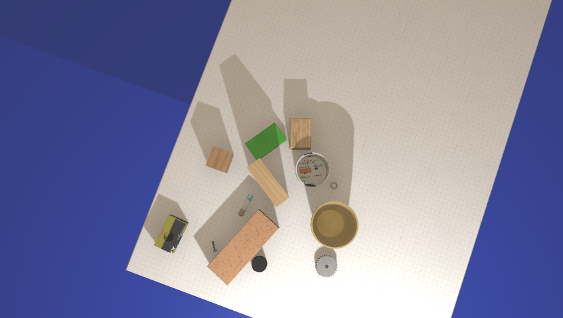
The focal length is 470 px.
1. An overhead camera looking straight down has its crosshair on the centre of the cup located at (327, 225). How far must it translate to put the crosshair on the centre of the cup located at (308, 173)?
11 centimetres
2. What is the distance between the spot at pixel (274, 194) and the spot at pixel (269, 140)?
13 centimetres
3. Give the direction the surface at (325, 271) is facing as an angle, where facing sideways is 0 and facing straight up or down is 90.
89 deg
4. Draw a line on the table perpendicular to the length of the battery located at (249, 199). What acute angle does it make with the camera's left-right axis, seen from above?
29 deg
